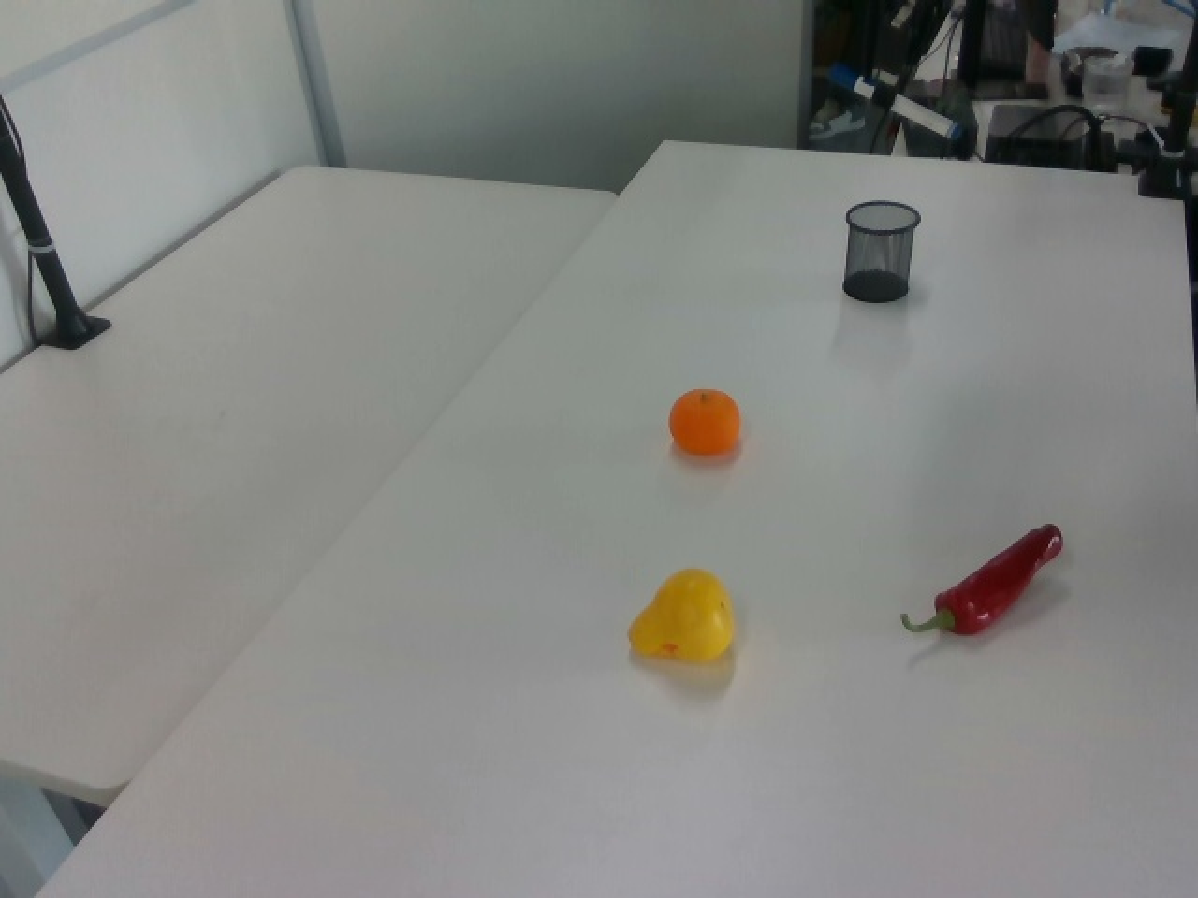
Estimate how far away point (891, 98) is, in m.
1.108
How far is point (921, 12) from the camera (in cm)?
103.0
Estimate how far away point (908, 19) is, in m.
1.027
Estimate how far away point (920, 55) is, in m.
1.097
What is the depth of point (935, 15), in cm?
104.5
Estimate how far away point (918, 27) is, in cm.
104.8
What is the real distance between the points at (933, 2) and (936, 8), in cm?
0.6
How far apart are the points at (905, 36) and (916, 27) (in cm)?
3.3
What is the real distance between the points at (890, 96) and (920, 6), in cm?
9.6
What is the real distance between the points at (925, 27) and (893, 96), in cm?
7.4
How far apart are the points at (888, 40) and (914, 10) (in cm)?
3.3
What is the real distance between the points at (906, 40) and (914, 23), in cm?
2.9
